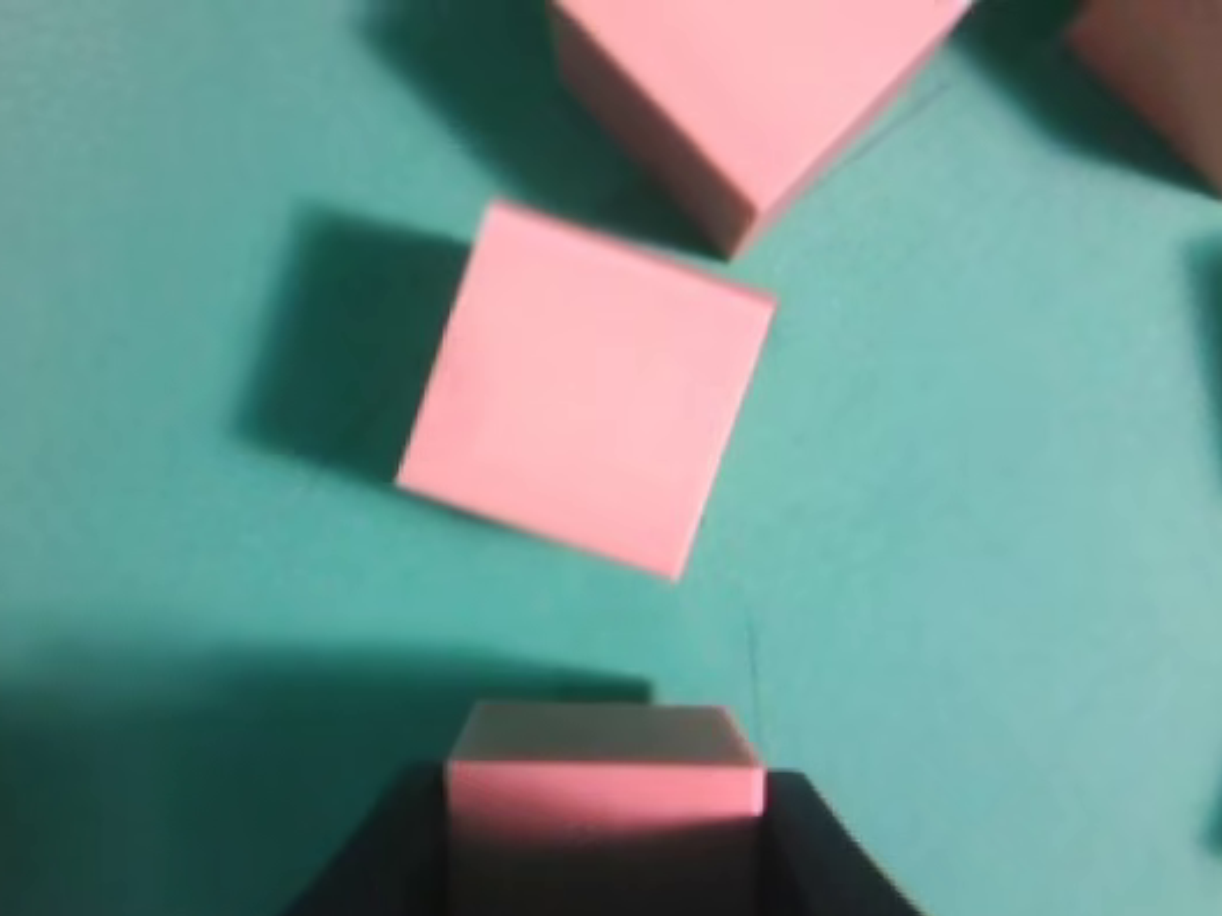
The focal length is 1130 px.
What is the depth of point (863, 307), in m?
0.142
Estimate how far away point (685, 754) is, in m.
0.111
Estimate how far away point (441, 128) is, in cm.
14.1
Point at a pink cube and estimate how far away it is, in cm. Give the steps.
Pixel: (597, 360)
Opposite edges: (444, 342), (726, 440)
Apparent size = sqrt((726 - 444)**2 + (440 - 342)**2) = 299 px
Actual size ~ 3.0 cm
Depth = focal length * actual size / apparent size = 1130 * 3.0 / 299 = 11.3 cm
